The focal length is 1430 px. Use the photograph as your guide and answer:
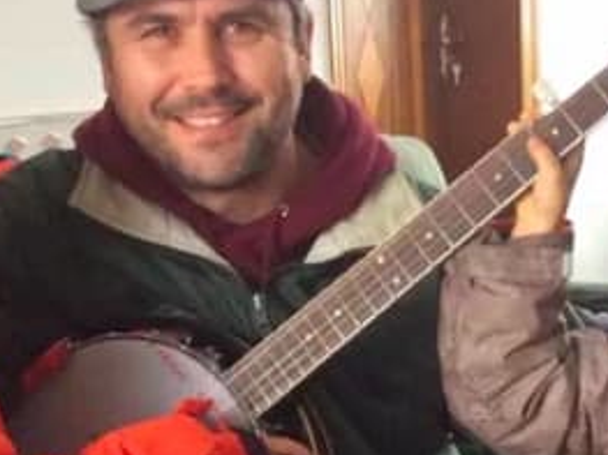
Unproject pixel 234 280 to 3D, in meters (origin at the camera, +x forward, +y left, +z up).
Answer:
(1.46, 0.07, -0.05)

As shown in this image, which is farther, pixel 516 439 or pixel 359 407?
pixel 359 407

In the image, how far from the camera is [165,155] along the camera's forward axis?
151 centimetres

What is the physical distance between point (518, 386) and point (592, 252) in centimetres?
352

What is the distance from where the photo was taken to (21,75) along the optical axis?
277cm

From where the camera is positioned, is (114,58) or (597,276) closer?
(114,58)

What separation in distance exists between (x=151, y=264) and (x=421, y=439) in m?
0.34

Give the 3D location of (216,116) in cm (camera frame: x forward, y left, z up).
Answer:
(149, 9, 12)

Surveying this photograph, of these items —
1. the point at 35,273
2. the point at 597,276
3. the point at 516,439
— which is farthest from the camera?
the point at 597,276

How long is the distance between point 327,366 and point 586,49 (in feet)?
11.4

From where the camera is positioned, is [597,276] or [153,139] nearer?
[153,139]

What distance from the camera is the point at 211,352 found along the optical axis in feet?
4.45

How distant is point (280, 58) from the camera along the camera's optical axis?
1541mm

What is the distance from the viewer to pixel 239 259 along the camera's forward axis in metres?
1.47

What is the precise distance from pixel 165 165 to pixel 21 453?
34cm

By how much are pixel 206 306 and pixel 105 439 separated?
323 millimetres

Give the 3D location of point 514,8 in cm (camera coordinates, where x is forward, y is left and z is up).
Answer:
(423, -62, 65)

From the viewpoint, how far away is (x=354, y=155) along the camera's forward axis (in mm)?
1541

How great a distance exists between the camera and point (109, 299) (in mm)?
1466

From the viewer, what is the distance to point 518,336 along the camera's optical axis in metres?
1.22

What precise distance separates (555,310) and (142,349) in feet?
1.31

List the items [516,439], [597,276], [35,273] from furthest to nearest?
1. [597,276]
2. [35,273]
3. [516,439]

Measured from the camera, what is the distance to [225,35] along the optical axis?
4.98 feet
